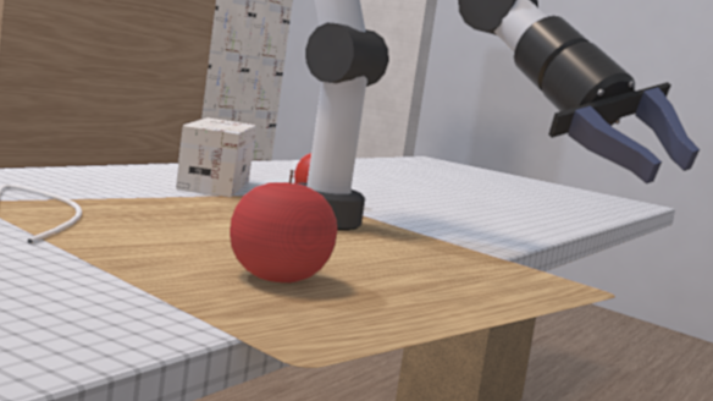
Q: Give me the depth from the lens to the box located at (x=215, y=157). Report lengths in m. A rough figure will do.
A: Roughly 0.9 m from the viewpoint.
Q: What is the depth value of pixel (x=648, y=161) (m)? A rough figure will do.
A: Depth: 0.7 m.
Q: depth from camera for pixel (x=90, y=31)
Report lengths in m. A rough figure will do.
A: Maybe 1.8 m.
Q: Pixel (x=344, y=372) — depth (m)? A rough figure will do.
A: That's 2.3 m.
